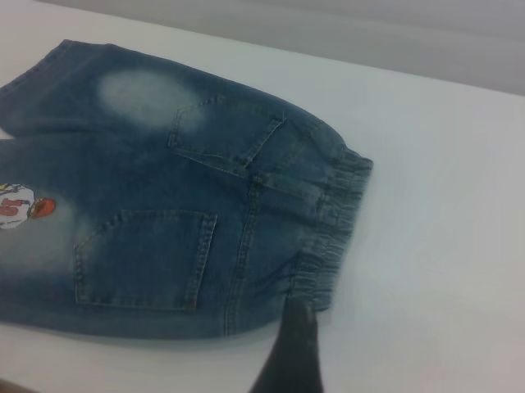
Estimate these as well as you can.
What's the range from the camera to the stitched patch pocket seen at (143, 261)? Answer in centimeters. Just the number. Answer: 48.7
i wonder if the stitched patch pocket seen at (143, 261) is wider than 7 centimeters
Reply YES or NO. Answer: YES
